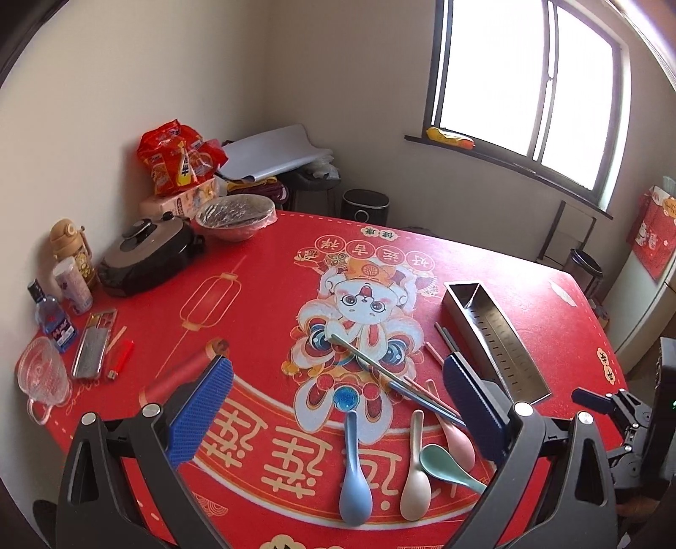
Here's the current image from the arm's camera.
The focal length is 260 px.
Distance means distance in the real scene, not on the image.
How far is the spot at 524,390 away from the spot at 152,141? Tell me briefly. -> 103.3 centimeters
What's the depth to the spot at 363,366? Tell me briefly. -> About 36.7 centimeters.
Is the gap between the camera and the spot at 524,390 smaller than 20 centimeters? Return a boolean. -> False
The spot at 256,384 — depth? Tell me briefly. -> Around 32.8 centimeters.
